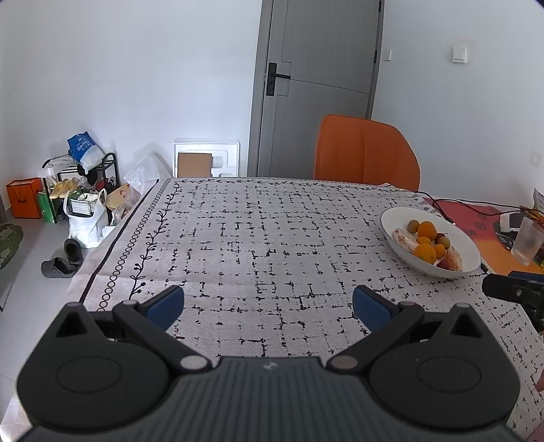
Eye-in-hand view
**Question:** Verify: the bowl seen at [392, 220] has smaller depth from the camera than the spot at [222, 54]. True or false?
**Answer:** True.

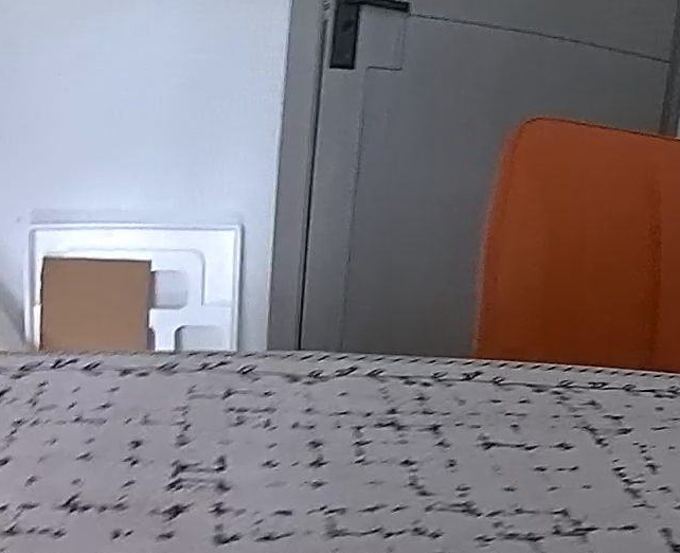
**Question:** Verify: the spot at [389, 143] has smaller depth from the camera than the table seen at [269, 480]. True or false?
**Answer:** False.

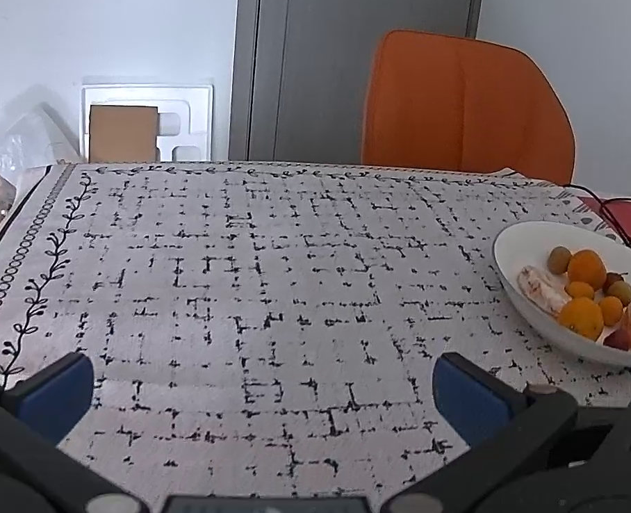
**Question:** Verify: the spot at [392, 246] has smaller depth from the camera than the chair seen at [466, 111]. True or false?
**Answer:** True.

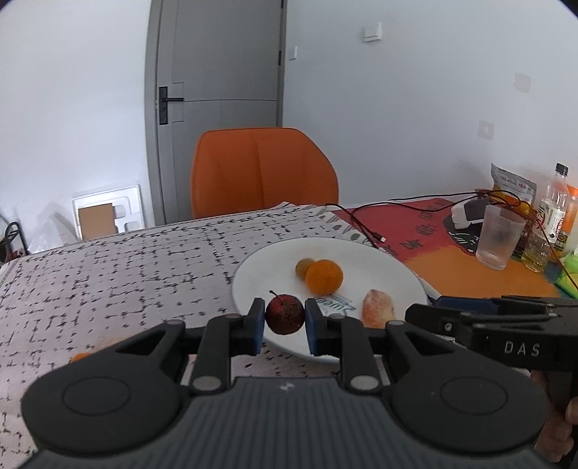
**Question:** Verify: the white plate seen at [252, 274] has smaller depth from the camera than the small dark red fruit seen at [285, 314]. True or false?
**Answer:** False.

